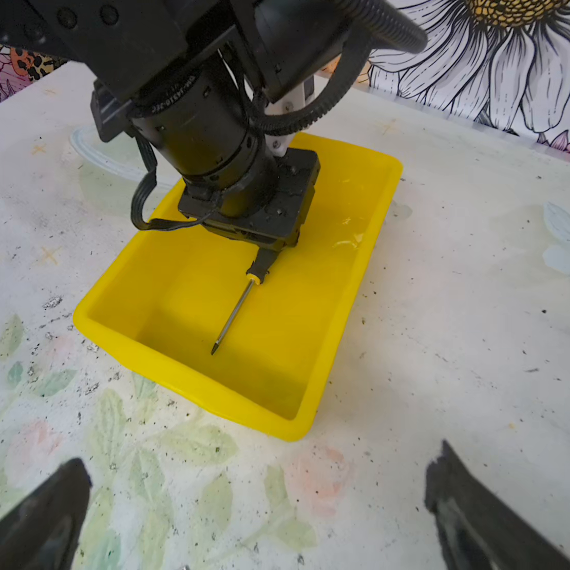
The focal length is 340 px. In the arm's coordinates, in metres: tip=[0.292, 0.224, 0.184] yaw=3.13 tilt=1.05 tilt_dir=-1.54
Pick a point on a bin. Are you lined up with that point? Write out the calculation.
Bin: pixel (202, 397)
Where the gripper would land if lowered vertically: (276, 500)
Gap right in the picture ≈ -0.041 m
Gap up in the picture ≈ 0.049 m
Picture right, in the arm's axes = (cos(yaw), sin(yaw)) = (cos(3.13), sin(3.13)) = (-1.000, 0.012)
Picture up, in the arm's axes = (-sin(yaw), cos(yaw)) = (-0.012, -1.000)
Move = gap right × picture right + gap up × picture up = -0.041 × (-1.000, 0.012) + 0.049 × (-0.012, -1.000) = (0.040, -0.049) m
Goal = tip + move = (0.292, 0.224) + (0.040, -0.049) = (0.332, 0.175) m
Distance to move = √(0.040² + (-0.049)²) = 0.063 m
Lined up (within 0.02 m)? 0.063 ≥ 0.02, so no
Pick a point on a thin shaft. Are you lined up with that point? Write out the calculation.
Thin shaft: pixel (233, 316)
Where the gripper would land if lowered vertically: (276, 500)
Gap right in the picture ≈ -0.033 m
Gap up in the picture ≈ 0.133 m
Picture right, in the arm's axes = (cos(yaw), sin(yaw)) = (cos(3.13), sin(3.13)) = (-1.000, 0.012)
Picture up, in the arm's axes = (-sin(yaw), cos(yaw)) = (-0.012, -1.000)
Move = gap right × picture right + gap up × picture up = -0.033 × (-1.000, 0.012) + 0.133 × (-0.012, -1.000) = (0.031, -0.133) m
Goal = tip + move = (0.292, 0.224) + (0.031, -0.133) = (0.323, 0.091) m
Distance to move = √(0.031² + (-0.133)²) = 0.137 m
Lined up (within 0.02 m)? 0.137 ≥ 0.02, so no
